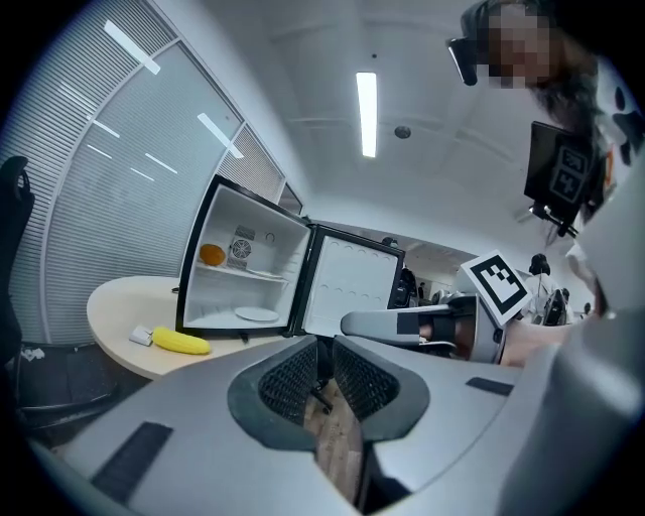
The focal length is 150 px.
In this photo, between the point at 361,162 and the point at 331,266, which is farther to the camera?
the point at 361,162

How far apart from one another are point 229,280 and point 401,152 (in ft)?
10.624

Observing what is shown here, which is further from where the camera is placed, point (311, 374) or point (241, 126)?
point (241, 126)

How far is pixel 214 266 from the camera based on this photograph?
1.435ft

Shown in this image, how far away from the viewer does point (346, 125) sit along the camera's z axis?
203.0cm

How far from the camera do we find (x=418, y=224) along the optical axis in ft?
8.471

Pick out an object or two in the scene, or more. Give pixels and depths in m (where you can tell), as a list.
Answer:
- corn cob (180, 342)
- orange (211, 254): 0.431 m

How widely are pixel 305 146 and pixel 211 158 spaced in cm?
205.8

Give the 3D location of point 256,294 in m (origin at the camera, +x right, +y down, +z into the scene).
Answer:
(-0.317, 0.172, 0.670)

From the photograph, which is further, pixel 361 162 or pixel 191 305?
pixel 361 162

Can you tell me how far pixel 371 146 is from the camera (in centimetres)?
178.1

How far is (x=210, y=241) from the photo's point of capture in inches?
20.06

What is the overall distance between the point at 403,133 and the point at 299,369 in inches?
88.67

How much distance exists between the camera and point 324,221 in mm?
3072

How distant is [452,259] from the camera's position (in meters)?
3.451

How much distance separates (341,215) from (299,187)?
0.982 meters

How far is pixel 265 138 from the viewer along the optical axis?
162.8cm

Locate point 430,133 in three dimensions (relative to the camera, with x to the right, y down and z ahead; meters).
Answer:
(1.693, -1.981, 1.700)
